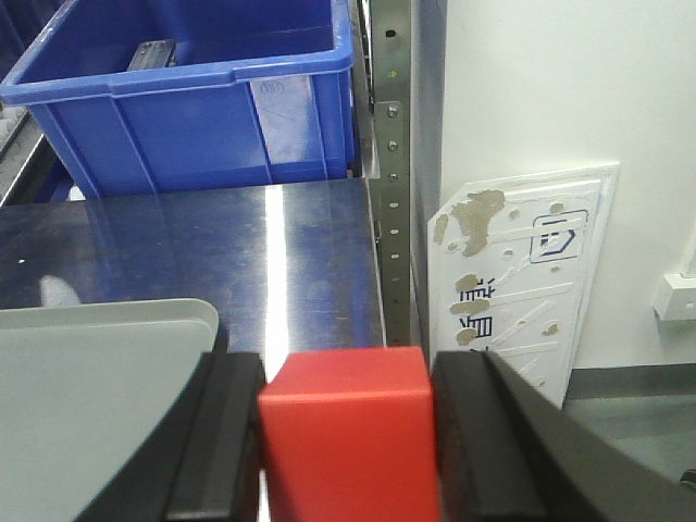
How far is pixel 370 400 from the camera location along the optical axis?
0.321 feet

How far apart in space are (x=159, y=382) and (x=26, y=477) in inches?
3.64

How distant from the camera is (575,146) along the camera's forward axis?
82.0 centimetres

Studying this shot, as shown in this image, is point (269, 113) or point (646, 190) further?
point (646, 190)

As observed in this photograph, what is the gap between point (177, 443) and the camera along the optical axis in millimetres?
85

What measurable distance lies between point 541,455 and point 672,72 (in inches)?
32.83

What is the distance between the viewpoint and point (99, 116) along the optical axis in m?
0.539

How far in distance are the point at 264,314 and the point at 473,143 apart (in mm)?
503

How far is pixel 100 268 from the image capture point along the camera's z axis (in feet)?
1.635

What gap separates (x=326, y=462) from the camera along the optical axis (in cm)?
10.1

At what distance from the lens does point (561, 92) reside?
767 millimetres

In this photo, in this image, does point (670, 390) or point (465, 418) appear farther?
point (670, 390)

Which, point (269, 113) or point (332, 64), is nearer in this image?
point (332, 64)

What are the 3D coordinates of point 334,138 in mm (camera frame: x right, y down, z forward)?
(-15, -111, 577)

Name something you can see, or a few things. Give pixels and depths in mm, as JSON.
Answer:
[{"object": "red block", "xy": [348, 446], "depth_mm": 100}]

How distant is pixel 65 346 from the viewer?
415 millimetres

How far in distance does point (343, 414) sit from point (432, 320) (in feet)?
2.965

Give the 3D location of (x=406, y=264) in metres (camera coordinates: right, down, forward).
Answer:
(0.091, 0.035, 0.855)
